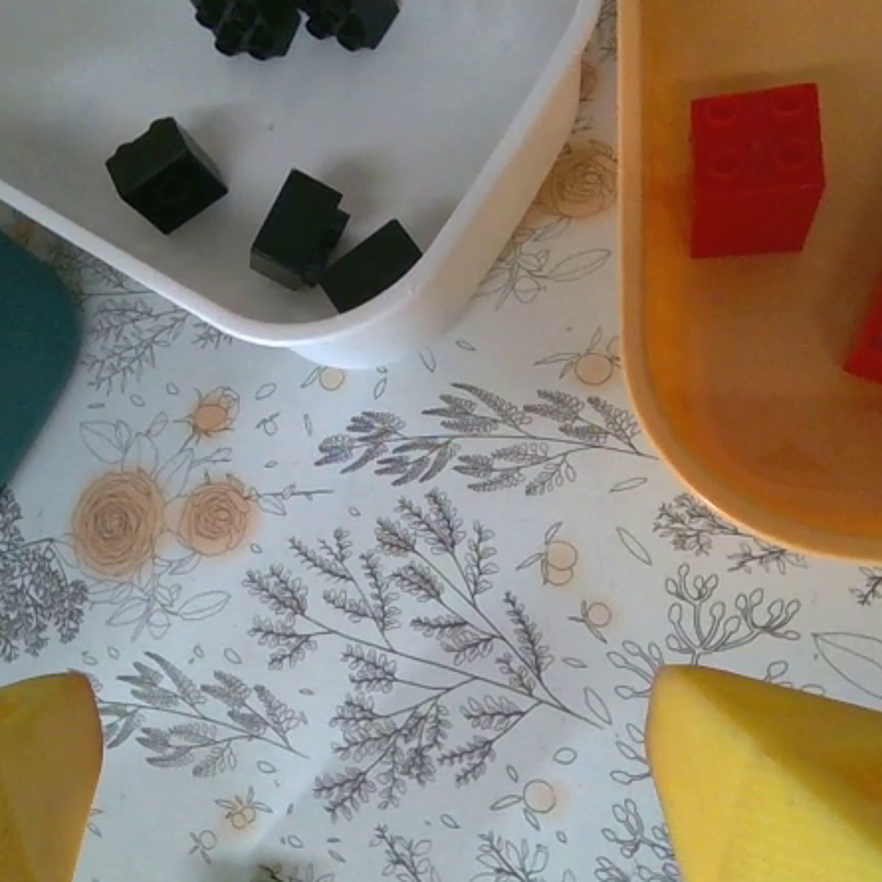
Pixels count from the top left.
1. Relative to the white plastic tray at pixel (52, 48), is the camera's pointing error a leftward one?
No
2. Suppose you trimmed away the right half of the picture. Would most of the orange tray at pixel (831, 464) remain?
No
